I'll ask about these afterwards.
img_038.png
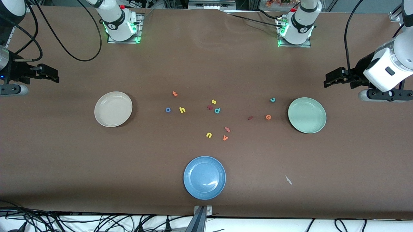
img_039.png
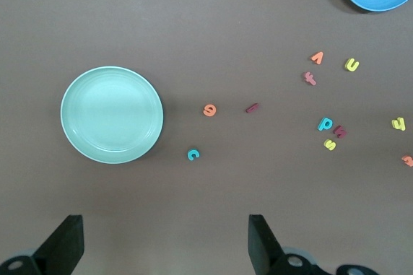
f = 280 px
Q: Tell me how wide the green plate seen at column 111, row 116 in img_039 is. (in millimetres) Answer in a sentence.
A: The width across the green plate seen at column 111, row 116 in img_039 works out to 200 mm.
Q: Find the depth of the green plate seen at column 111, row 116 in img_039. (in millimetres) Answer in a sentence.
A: The image puts the green plate seen at column 111, row 116 in img_039 at a depth of 571 mm.
